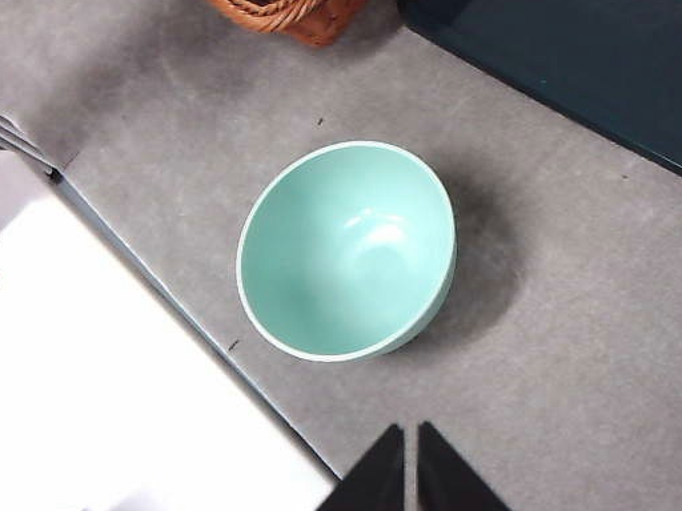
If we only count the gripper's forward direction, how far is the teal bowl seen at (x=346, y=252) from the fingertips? 0.242 metres
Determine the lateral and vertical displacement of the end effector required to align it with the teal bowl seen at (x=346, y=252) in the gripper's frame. left: 0.037 metres and down: 0.032 metres
